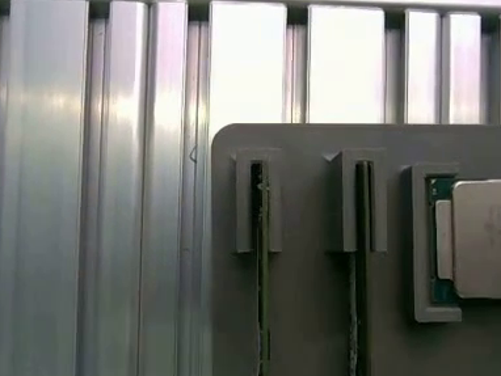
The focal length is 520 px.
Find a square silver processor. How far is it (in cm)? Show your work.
Pixel: (497, 235)
Endpoints: (499, 180), (499, 298)
Size in pixels = 298 - 180 = 118 px
Real size: about 4.3 cm
Distance = focal length * real size / size in pixels = 520 * 4.3 / 118 = 18.9 cm
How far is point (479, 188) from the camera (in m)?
0.186
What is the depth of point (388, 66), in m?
0.210
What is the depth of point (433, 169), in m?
0.189
